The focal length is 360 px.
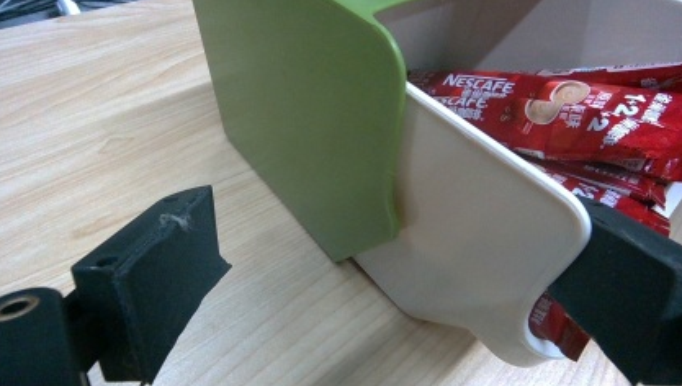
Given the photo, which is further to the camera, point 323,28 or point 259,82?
point 259,82

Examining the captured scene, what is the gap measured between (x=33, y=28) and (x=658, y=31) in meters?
0.436

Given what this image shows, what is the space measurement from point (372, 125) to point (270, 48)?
2.19 inches

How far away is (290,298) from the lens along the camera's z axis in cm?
17.4

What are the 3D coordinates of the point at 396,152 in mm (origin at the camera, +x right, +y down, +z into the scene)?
(16, -12, 103)

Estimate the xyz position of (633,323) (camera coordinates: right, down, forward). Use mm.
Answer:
(53, 24, 64)

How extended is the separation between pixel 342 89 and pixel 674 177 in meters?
0.112

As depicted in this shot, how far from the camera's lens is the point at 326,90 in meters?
0.114

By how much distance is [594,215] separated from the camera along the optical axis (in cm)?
6.9

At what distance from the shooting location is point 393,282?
0.160 m

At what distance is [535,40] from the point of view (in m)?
0.179

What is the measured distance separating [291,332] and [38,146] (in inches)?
8.04

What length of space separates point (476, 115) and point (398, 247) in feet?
0.243

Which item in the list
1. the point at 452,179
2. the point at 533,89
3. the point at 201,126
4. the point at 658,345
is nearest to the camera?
the point at 658,345

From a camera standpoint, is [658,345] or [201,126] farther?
[201,126]

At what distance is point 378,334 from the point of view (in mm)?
165

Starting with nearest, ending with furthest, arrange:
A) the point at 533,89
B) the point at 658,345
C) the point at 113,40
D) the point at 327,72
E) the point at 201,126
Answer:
the point at 658,345 < the point at 327,72 < the point at 533,89 < the point at 201,126 < the point at 113,40

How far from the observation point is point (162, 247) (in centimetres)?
7.1

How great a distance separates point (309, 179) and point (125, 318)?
102 mm

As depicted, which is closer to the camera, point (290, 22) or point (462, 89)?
point (290, 22)

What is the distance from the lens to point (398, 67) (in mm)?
85

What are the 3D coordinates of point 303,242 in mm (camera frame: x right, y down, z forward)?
(-20, 27, 193)

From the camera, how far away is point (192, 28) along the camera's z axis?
0.324 m
